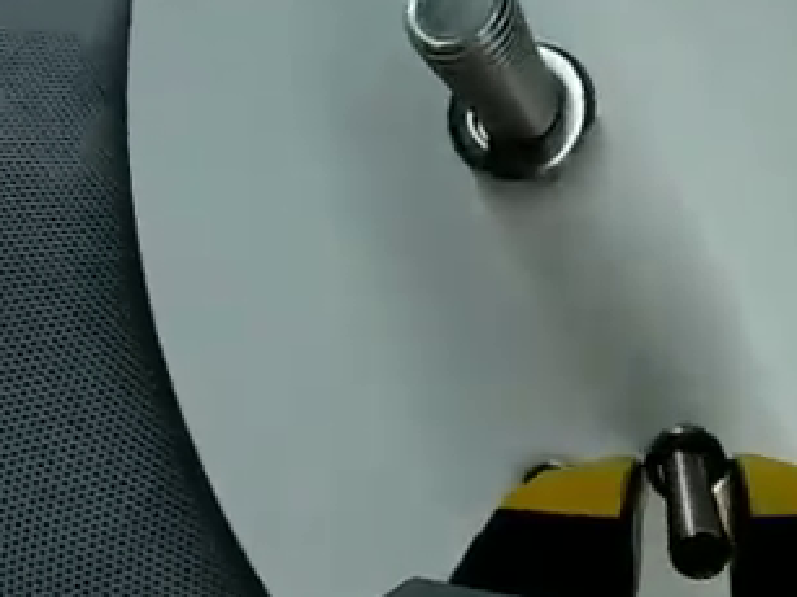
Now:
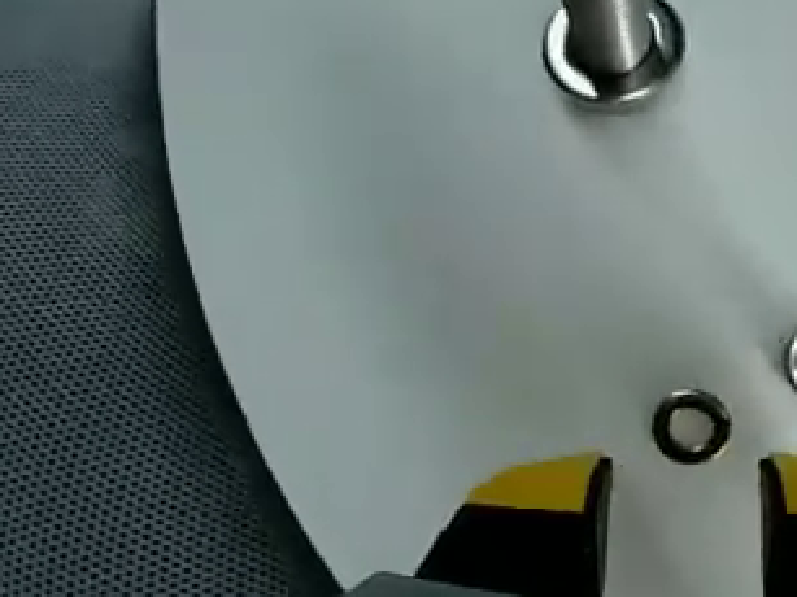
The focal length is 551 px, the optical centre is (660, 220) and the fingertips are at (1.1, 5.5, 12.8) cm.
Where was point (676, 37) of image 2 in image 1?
[586, 106]
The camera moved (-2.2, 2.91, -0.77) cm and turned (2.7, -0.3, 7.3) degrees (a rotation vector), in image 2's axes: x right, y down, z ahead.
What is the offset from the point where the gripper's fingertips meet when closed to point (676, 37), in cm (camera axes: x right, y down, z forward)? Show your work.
Match in image 1: (586, 106)
Lens distortion: small
With the camera's turn undone = (586, 106) rotated by (-2.7, 0.3, -7.3) degrees = (577, 143)
Shift in y = 143 − 37 = 106 px
Pixels from centre = 143 − 220 = -77 px
Depth = (focal length × move down − pixels from centre × move ahead) / shift = (551 × 2.91 − (-77) × (-0.77)) / 106 = (1603.41 − 59.29) / 106 = 1544.12 / 106 = 14.6 cm
Right of the camera ≈ 0.4 cm
Down from the camera ≈ -5.0 cm
Offset = (right, down, depth) − fingertips = (0.4, -5.0, 14.6) − (1.1, 5.5, 12.8) = (-0.7, -10.5, 1.8) cm
Would the fingertips close on that exact spot? no
